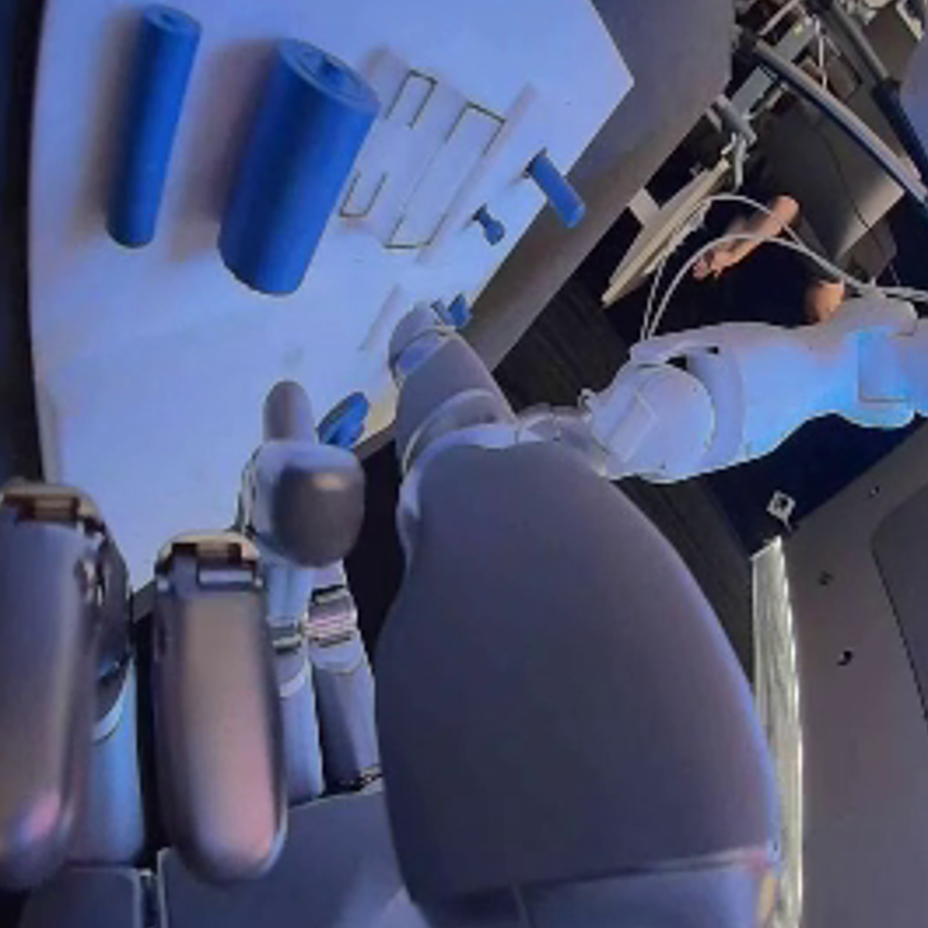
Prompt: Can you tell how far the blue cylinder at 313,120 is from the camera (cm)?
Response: 11.0

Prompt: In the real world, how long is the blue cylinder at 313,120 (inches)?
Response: 2.5

